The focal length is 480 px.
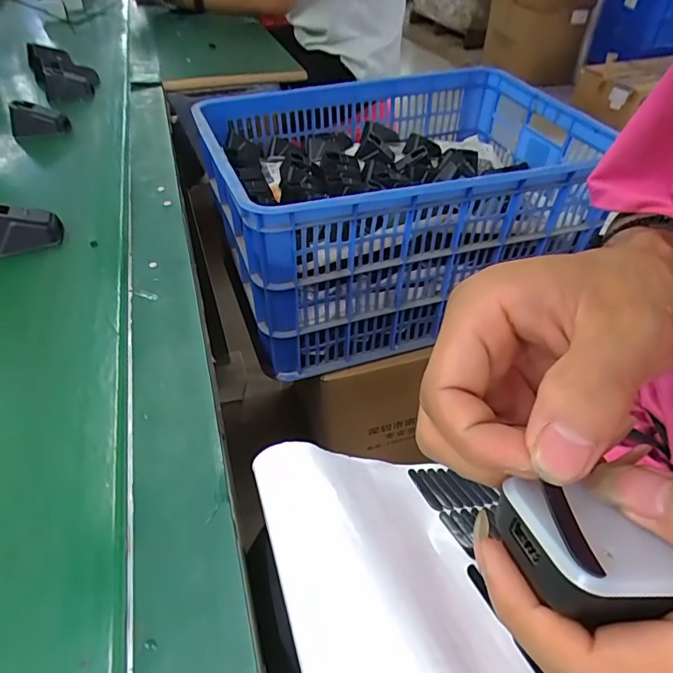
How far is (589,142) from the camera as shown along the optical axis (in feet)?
2.501

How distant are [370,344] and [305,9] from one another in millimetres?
960

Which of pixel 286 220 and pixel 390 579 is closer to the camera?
pixel 390 579

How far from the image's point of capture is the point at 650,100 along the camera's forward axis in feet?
0.979

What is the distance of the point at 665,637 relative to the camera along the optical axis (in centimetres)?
12.3

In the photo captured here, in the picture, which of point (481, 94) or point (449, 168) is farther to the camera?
point (481, 94)

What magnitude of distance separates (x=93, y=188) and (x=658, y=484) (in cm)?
81.0

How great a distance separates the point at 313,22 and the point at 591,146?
89.3 centimetres

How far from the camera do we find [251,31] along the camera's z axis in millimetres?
1225

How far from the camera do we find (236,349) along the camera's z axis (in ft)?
4.144

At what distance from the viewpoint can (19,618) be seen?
0.749 feet

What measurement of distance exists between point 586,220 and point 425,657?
2.316ft

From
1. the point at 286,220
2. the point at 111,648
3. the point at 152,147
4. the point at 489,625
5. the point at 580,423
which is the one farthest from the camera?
the point at 152,147

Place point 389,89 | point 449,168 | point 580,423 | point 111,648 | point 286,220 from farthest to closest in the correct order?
point 389,89, point 449,168, point 286,220, point 111,648, point 580,423

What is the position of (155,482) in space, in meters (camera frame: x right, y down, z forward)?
(-0.103, 0.083, 0.273)

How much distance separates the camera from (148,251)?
0.437m

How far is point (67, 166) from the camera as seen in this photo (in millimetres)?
698

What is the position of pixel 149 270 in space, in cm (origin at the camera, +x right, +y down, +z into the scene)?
(-16.2, -5.8, 42.0)

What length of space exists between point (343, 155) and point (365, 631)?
2.494 feet

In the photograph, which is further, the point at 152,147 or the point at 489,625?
the point at 152,147

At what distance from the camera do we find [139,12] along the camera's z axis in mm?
1590

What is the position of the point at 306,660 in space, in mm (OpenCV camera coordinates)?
(-13, 146, 217)

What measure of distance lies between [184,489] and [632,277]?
0.239 meters
